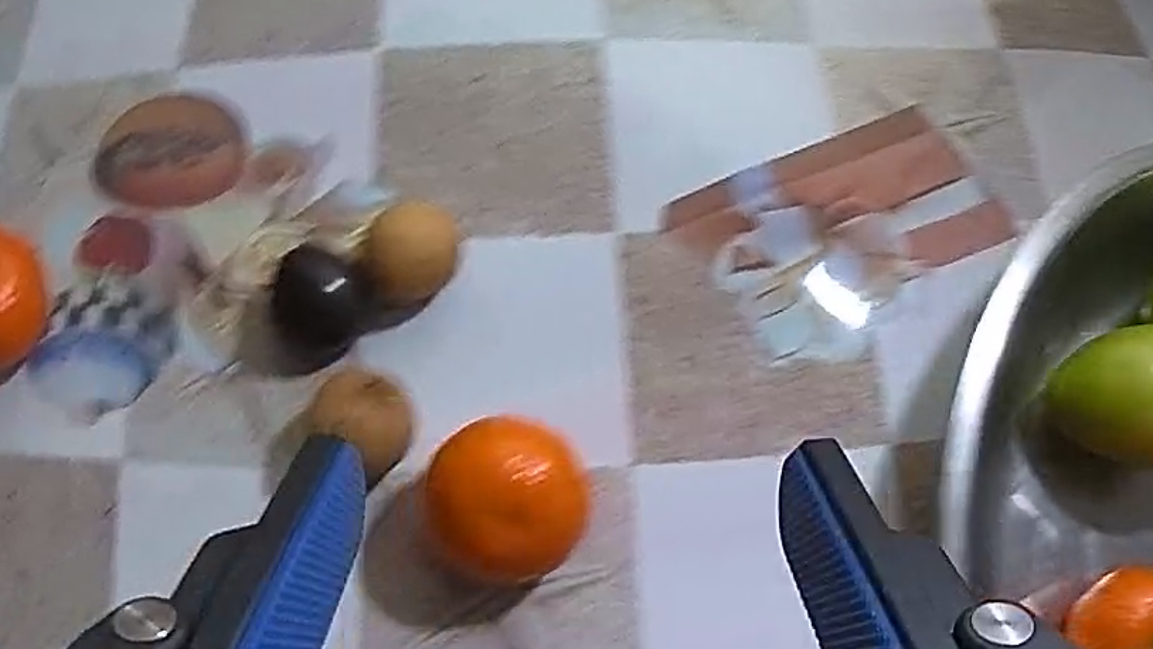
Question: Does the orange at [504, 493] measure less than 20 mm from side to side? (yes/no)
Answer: no

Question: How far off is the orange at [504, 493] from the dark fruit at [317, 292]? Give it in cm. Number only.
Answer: 7.0

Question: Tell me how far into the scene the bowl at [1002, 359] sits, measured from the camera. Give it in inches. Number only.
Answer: 7.2

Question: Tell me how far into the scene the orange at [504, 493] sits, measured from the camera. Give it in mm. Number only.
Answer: 173

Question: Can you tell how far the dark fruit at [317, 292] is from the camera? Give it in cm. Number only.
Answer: 20.6

